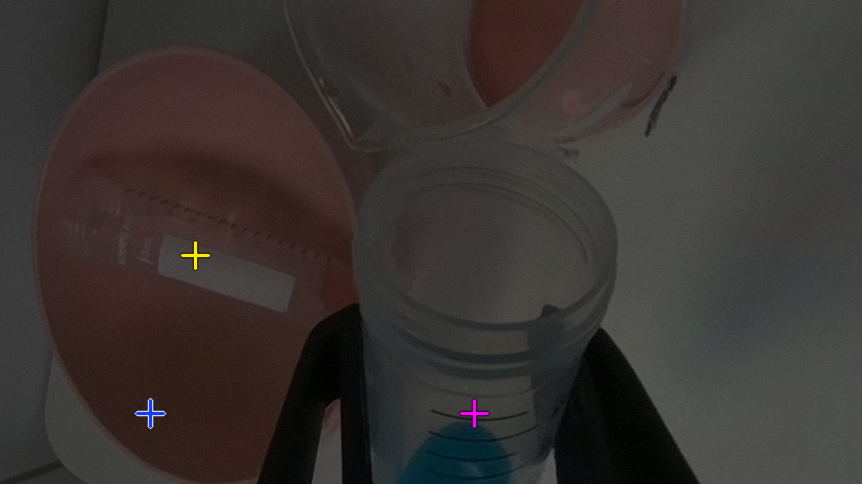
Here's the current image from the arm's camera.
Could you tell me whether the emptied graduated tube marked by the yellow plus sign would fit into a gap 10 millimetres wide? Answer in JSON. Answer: {"answer": false}
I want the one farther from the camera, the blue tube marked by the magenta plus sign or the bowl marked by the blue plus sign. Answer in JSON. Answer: {"answer": "bowl"}
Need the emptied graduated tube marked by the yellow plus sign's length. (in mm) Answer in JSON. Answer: {"answer_mm": 102}
